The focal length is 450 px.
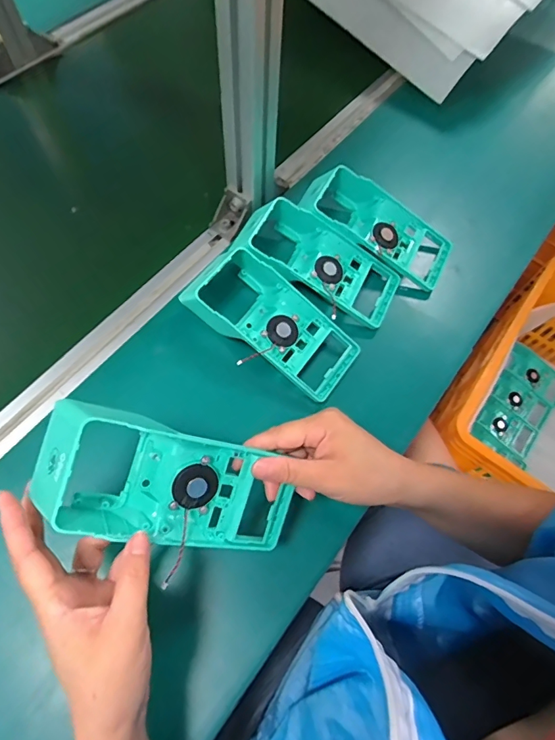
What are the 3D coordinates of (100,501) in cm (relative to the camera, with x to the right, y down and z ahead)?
(-13.4, 9.9, 33.9)

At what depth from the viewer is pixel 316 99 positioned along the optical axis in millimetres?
744

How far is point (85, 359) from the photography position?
0.47 metres

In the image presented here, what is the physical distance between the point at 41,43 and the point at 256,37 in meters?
0.53

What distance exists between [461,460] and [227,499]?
0.53 meters

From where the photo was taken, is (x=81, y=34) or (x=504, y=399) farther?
(x=504, y=399)

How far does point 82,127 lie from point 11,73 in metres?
0.12

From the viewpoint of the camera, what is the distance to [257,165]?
490 millimetres

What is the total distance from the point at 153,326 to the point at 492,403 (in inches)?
33.99

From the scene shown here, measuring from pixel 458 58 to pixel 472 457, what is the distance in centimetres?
58.9

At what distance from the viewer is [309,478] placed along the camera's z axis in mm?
340

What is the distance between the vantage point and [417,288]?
53.5 centimetres

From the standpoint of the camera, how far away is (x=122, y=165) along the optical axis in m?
0.84

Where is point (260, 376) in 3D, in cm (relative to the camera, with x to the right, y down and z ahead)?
(-1.8, 0.7, 48.8)

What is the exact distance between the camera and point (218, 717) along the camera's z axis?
1.194 ft

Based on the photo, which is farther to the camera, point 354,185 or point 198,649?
point 354,185

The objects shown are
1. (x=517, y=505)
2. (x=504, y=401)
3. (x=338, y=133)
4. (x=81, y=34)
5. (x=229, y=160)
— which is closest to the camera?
(x=517, y=505)

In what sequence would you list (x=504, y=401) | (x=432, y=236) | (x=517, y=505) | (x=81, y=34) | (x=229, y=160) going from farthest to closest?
(x=504, y=401) > (x=81, y=34) > (x=432, y=236) > (x=229, y=160) > (x=517, y=505)

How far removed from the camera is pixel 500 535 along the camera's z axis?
1.255 feet

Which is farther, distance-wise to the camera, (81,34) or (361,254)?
(81,34)

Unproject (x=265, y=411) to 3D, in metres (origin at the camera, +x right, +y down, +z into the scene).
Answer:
(-0.013, 0.044, 0.475)

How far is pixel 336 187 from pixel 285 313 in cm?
19.3

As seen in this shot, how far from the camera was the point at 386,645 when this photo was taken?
0.37m
